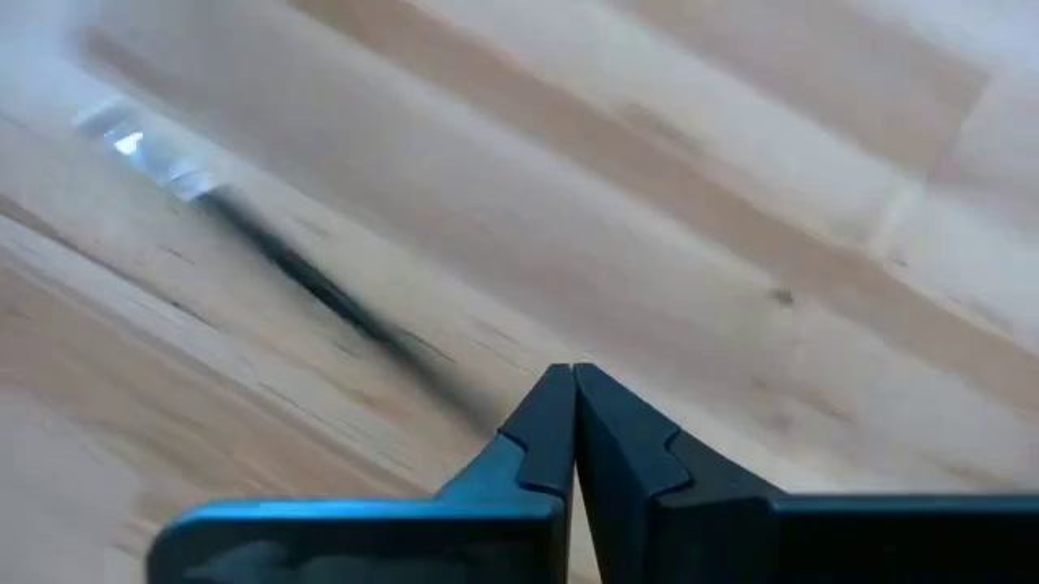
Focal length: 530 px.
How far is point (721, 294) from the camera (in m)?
0.151
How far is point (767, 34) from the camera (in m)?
0.148
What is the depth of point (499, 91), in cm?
14.8
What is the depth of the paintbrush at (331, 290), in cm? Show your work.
Actual size ≈ 14.0 cm
Endpoints: (96, 112), (488, 409)
Apparent size = √((488 − 96)² + (409 − 112)²) = 492 px
Distance from the camera = focal length × actual size / apparent size = 530 × 14.0 / 492 = 15.1 cm
